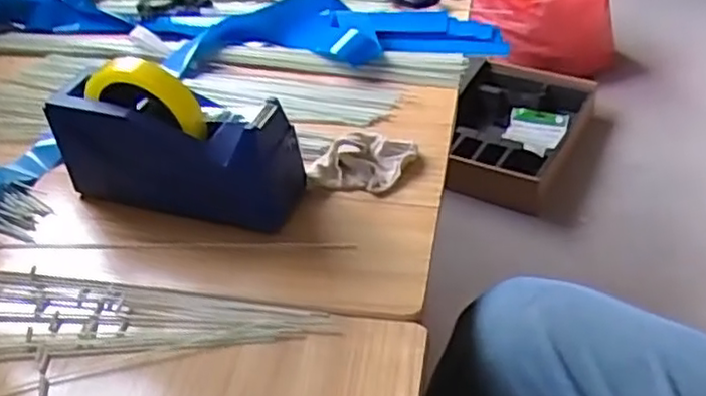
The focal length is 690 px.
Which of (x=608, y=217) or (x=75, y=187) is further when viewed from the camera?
(x=608, y=217)

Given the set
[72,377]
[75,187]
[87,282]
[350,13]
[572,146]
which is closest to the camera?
[72,377]

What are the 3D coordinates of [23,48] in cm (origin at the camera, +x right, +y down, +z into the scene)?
(-39.7, -18.0, 83.2)

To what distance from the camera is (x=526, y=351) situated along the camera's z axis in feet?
1.557

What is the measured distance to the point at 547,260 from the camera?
1.238 meters

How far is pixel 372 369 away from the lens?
46.7 centimetres

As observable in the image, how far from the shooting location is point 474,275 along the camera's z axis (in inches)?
46.45

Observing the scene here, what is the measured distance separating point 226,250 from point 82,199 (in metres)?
0.156

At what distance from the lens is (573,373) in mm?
462

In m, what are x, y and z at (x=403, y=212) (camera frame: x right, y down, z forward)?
(0.042, 0.012, 0.571)

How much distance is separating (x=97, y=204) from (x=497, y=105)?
3.358 ft

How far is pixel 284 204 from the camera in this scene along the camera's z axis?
56.5 centimetres

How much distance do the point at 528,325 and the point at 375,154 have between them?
0.205m

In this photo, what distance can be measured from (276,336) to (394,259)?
109 mm

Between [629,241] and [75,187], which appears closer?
[75,187]

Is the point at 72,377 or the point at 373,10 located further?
the point at 373,10

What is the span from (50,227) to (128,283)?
0.120 meters

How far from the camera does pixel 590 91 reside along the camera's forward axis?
144.5 cm

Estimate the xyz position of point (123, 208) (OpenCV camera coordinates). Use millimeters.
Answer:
(-198, 9, 593)

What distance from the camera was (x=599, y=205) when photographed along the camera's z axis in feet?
4.197

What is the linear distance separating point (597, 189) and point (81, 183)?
969mm

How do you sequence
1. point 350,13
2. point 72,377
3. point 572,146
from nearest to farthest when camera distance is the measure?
point 72,377, point 350,13, point 572,146

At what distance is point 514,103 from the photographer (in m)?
1.441
